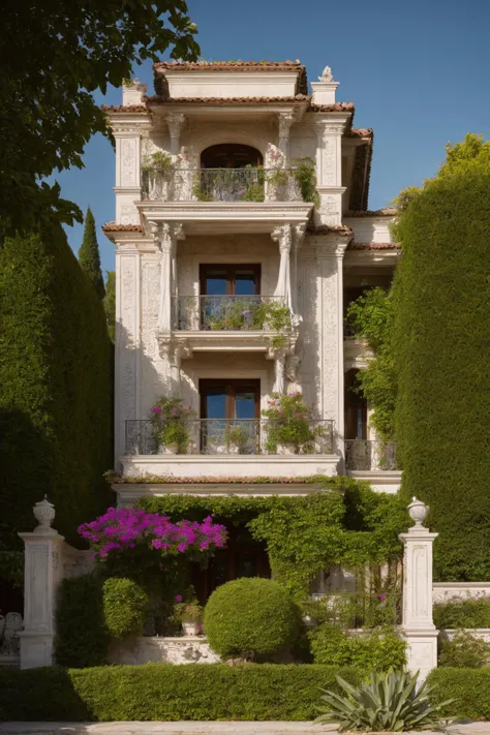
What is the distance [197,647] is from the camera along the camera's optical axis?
2217 cm

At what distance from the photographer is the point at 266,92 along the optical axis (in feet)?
96.7

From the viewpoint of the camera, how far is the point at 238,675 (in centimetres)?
1967

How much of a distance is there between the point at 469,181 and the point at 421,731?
14.2m

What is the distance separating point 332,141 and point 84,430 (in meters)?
10.4

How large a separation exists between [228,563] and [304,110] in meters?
11.6

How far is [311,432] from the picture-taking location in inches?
1071

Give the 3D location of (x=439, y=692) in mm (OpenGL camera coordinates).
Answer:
(3360, -5598, -19484)

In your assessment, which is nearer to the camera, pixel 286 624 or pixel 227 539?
pixel 286 624

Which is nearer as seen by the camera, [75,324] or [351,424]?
[75,324]

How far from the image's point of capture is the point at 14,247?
2438 cm

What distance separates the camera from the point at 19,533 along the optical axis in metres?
20.9

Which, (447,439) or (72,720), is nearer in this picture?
(72,720)

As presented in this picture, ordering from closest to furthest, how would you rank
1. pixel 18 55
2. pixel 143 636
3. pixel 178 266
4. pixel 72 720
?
pixel 18 55 < pixel 72 720 < pixel 143 636 < pixel 178 266

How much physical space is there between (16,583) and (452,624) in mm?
8581

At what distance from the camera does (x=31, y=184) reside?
45.9ft

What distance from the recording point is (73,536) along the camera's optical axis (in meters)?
24.1

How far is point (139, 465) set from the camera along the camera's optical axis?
85.8 ft

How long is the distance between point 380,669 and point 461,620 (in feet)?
6.91

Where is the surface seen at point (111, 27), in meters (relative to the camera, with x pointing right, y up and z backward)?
(-1.66, 4.22, -14.02)

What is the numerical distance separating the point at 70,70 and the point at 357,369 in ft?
56.7

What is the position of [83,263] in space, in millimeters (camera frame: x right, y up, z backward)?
(-6341, 4092, -44281)

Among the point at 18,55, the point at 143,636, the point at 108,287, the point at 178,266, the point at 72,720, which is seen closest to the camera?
the point at 18,55
